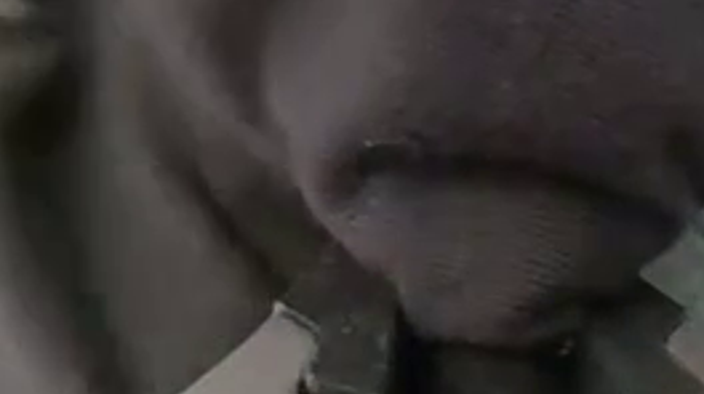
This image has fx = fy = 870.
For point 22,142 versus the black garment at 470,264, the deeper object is point 22,142.
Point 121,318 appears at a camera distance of 14.2 cm.
